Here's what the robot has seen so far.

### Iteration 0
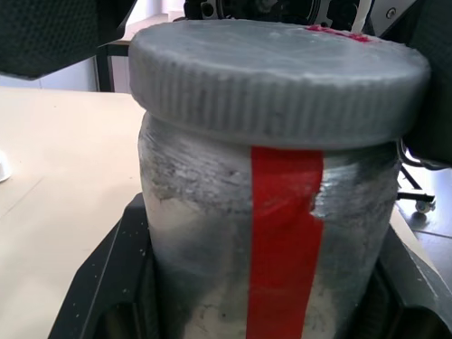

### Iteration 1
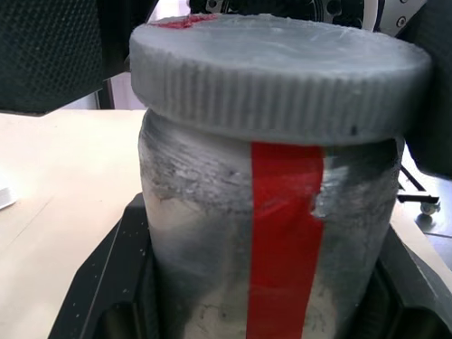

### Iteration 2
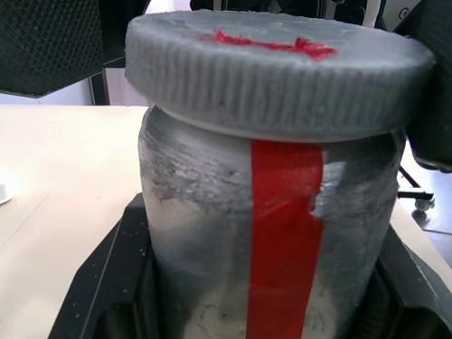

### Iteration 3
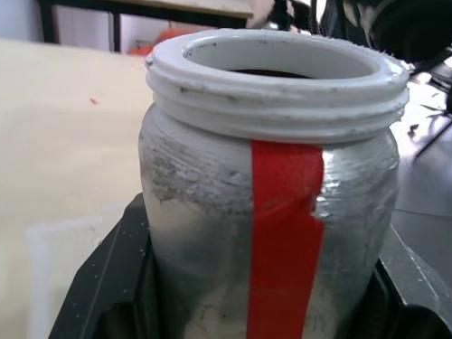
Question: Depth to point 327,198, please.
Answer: Maybe 5.4 cm.

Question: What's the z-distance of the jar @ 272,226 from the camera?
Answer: Depth: 5.4 cm.

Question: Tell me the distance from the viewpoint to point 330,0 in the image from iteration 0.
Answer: Its depth is about 10.9 cm.

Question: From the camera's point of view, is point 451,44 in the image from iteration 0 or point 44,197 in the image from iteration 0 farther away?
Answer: Point 44,197 in the image from iteration 0.

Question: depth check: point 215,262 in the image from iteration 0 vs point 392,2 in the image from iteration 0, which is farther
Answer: Point 392,2 in the image from iteration 0, I'd say.

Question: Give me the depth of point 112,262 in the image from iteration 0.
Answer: 6.2 cm, roughly.

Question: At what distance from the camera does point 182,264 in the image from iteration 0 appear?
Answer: Approximately 5.9 cm.

